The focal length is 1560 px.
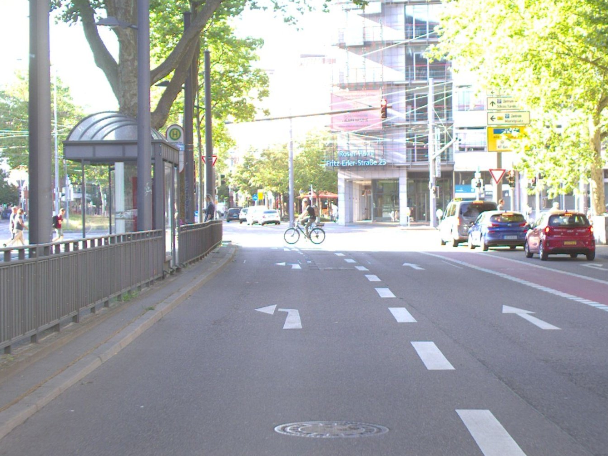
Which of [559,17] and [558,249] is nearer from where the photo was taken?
[558,249]

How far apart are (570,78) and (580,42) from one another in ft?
16.2

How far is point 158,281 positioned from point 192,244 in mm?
7478

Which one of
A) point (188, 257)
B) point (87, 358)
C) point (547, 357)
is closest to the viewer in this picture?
point (87, 358)

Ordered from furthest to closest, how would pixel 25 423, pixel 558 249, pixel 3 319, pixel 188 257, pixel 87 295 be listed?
pixel 558 249 → pixel 188 257 → pixel 87 295 → pixel 3 319 → pixel 25 423

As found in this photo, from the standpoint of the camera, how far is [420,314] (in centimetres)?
2217

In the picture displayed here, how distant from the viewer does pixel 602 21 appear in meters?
50.8

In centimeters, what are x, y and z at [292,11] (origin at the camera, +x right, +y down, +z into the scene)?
(-36, -666, 4812)

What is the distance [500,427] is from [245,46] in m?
47.2

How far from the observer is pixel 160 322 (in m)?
19.9

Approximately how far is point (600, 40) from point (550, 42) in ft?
15.0

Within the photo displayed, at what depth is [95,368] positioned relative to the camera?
1428 cm

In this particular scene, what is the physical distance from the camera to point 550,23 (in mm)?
59041

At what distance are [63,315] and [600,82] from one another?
5001 centimetres

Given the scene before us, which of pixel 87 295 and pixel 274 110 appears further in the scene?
pixel 274 110

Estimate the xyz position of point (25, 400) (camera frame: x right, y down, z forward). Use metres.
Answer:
(-2.10, 1.29, 11.75)

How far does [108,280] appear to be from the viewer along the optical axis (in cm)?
1966

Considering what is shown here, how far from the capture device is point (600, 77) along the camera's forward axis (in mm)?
63543

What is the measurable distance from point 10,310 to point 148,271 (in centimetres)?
1113

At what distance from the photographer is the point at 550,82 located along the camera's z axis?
61.0 m

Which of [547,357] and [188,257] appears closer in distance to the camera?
[547,357]

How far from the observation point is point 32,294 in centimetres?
1438

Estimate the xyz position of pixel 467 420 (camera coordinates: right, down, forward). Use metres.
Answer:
(1.19, 1.39, 11.28)
